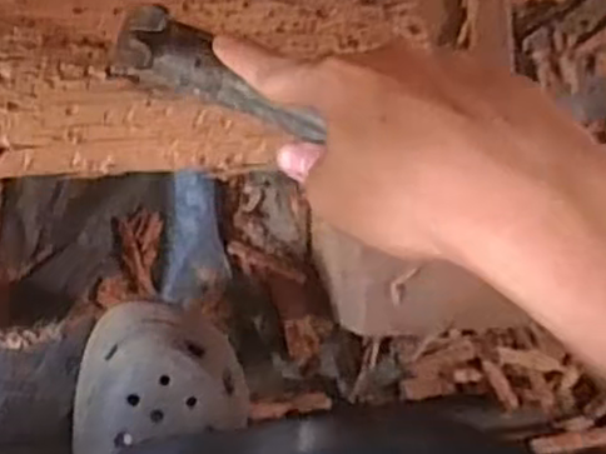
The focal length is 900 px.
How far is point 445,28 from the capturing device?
1.980 ft

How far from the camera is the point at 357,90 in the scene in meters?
0.318

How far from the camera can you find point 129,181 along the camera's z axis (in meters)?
0.595

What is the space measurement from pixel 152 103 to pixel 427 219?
0.702 feet

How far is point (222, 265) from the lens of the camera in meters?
0.621

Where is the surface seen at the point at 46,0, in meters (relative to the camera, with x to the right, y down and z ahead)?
(-0.133, -0.119, 0.451)

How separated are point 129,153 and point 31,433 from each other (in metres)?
0.202

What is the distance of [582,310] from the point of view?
0.916ft

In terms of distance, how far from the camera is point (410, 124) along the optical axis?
1.003ft

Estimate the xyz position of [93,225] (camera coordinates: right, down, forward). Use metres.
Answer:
(-0.138, 0.000, 0.588)

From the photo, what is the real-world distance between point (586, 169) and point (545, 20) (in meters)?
0.464

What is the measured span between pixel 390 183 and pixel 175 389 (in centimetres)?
26.5

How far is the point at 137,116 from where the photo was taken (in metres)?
0.475

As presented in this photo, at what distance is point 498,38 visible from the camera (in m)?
0.619

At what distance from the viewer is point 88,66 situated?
17.72 inches

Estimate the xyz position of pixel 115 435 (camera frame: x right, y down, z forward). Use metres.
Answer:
(-0.108, 0.119, 0.524)
